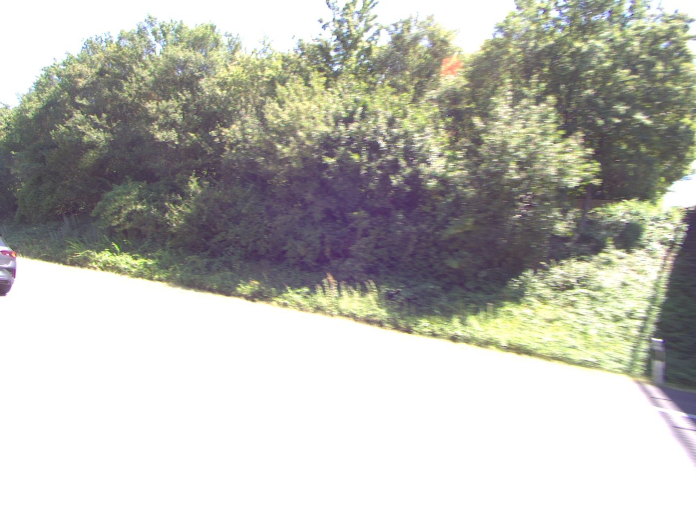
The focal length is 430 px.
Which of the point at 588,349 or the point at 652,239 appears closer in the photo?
the point at 588,349

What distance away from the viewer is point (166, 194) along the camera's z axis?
1043 inches

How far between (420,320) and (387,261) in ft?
18.6

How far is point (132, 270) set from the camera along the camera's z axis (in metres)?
22.4

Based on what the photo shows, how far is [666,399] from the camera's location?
824 cm

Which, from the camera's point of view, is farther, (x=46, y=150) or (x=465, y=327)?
(x=46, y=150)

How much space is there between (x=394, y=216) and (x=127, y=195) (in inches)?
697

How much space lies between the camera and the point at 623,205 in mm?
22180

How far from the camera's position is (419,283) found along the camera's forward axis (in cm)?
1769

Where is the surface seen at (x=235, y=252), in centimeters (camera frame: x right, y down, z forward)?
(-583, -39, 2199)

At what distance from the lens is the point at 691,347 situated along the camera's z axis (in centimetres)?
1293

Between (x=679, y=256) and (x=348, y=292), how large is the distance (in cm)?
1371

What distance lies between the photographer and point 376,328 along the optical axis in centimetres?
1469

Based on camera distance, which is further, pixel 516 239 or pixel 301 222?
pixel 301 222

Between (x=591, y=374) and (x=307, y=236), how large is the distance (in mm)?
13051

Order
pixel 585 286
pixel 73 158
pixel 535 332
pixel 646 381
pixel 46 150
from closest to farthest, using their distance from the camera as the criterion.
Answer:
pixel 646 381 < pixel 535 332 < pixel 585 286 < pixel 73 158 < pixel 46 150

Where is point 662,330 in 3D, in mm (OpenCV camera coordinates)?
(9749, 2086, 13812)

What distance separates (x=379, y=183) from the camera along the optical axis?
18563mm

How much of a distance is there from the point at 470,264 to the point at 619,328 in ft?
18.6

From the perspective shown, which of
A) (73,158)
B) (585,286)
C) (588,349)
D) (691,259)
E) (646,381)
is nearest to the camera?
(646,381)

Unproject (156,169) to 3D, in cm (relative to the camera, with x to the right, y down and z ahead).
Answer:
(-1214, -558, 2679)

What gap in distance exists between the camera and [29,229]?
112 ft

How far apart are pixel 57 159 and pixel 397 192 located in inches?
1090
